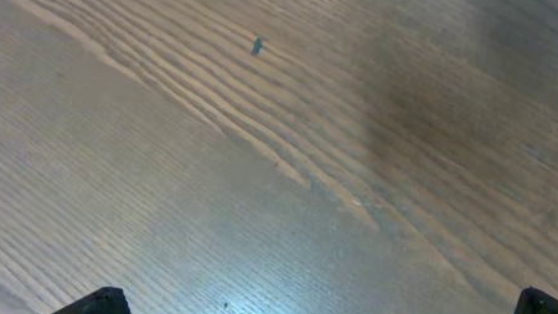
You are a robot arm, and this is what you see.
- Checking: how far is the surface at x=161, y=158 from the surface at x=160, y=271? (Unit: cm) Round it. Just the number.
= 9
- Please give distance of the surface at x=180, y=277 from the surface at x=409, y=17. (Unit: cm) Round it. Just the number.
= 26
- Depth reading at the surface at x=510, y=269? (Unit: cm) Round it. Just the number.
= 26
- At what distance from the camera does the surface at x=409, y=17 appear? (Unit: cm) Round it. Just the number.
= 31
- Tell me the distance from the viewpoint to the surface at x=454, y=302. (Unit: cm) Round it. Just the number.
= 26
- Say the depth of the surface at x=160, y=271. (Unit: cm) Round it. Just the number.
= 31
